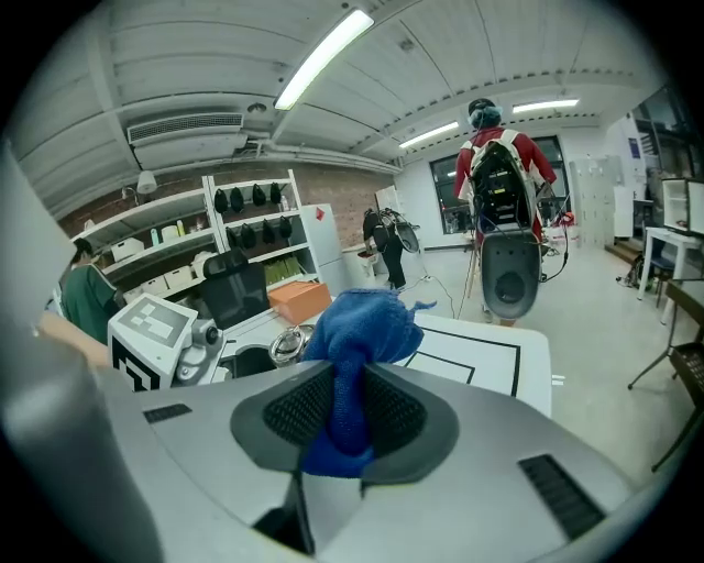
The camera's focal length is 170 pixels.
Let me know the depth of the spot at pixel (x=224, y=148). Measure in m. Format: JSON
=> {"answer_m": 1.60}
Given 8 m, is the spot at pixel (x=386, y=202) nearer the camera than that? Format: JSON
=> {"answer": true}
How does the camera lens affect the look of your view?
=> The view has strong fisheye distortion, with dark, rounded corners.
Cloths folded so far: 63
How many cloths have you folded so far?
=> I have folded 63 cloths so far.
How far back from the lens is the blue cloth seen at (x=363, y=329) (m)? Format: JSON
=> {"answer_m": 0.10}
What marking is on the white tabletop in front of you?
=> Black rectangular outlines
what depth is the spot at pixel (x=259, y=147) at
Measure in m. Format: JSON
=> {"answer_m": 1.87}
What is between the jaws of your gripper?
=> A blue cloth
